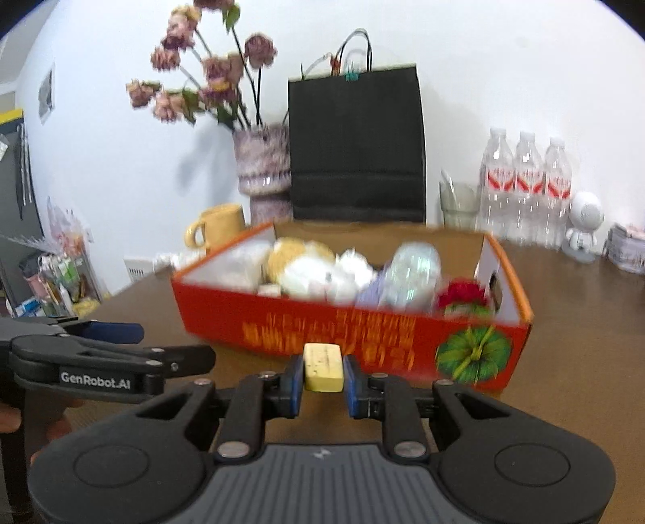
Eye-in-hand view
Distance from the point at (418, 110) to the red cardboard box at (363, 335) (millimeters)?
395 mm
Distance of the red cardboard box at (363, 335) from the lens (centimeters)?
22.4 cm
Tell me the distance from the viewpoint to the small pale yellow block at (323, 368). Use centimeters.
12.3 cm
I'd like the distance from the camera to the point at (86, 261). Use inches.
53.9 in
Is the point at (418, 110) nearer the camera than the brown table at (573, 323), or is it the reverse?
the brown table at (573, 323)
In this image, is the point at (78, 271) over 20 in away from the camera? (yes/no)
yes
